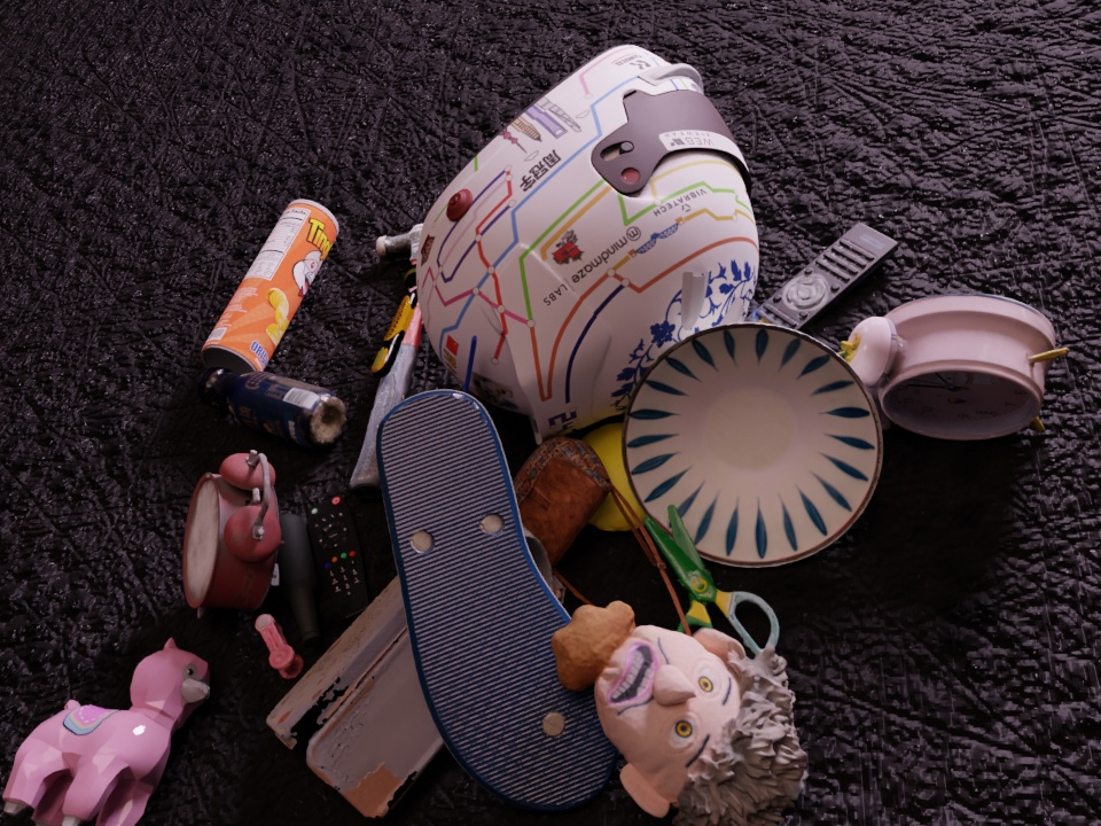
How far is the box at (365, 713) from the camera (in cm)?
78.2
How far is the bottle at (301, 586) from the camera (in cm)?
86.4
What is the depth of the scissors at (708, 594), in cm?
73.3
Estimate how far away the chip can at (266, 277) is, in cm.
109.5
